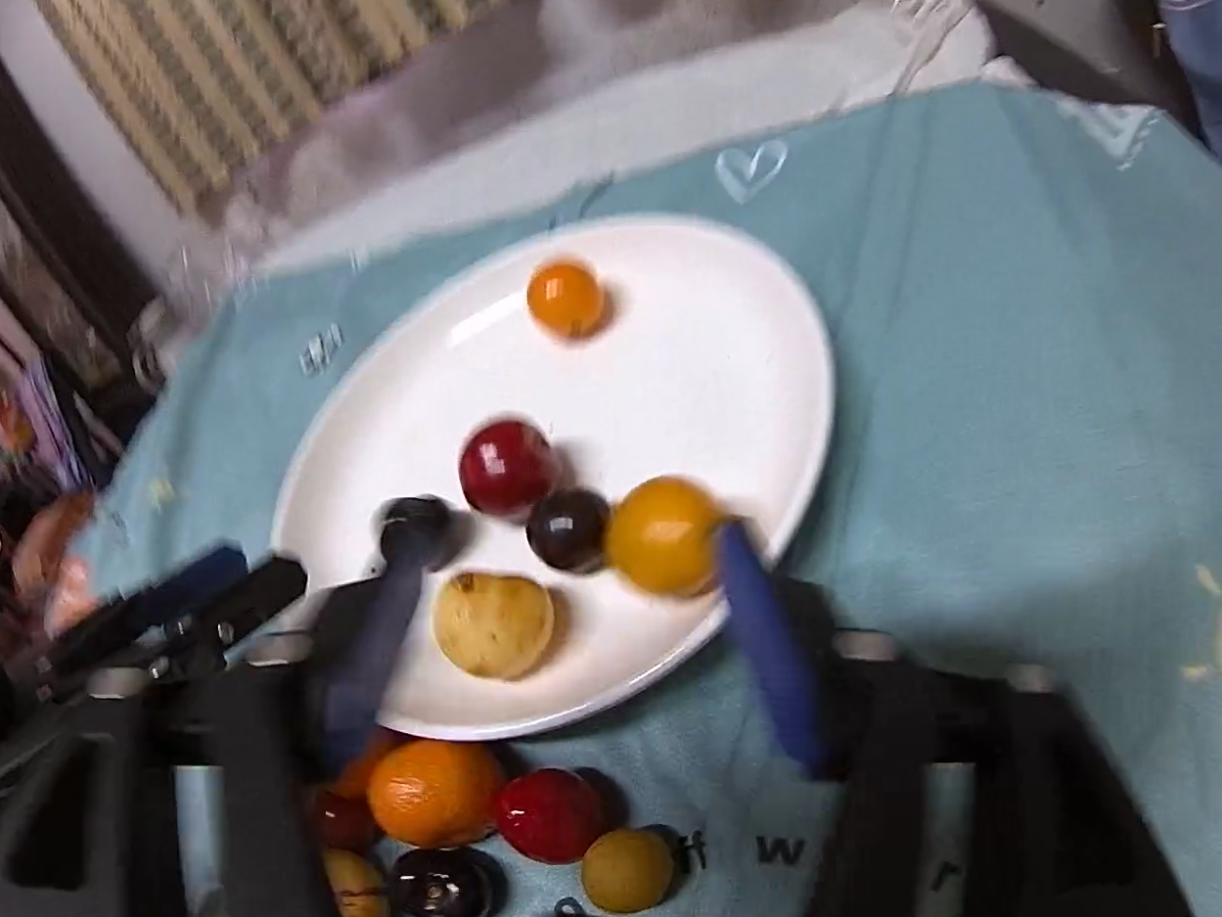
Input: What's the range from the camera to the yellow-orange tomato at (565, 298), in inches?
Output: 11.2
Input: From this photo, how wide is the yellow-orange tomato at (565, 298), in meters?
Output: 0.041
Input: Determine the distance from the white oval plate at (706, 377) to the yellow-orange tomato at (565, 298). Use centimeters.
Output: 8.1
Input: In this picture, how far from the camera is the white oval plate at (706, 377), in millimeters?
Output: 246
